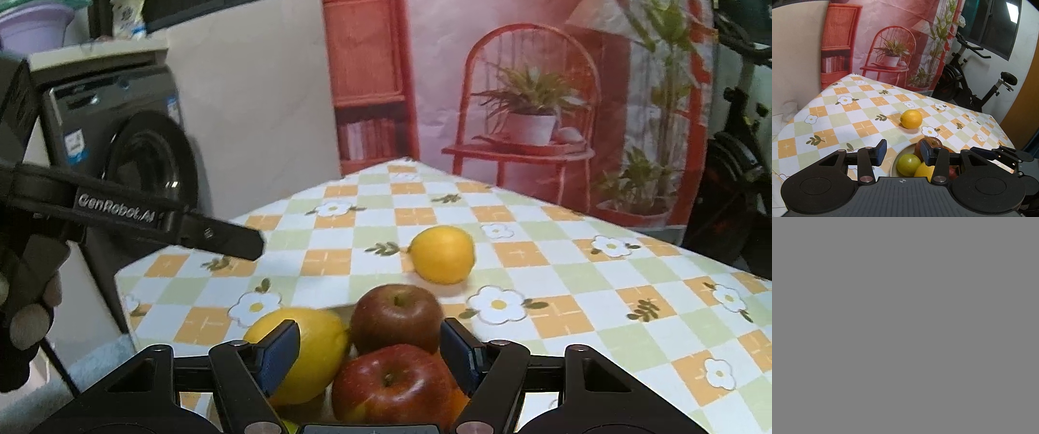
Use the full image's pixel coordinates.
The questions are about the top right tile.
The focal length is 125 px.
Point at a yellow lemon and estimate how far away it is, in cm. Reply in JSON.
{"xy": [911, 119], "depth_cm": 33.8}
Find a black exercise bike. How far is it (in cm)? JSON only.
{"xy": [962, 74], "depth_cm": 128.2}
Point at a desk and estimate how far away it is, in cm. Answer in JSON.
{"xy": [865, 117], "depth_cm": 35.6}
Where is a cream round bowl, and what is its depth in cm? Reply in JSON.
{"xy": [894, 164], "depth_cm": 23.1}
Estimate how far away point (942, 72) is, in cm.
144.3
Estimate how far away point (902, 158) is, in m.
0.23
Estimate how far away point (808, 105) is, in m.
0.32
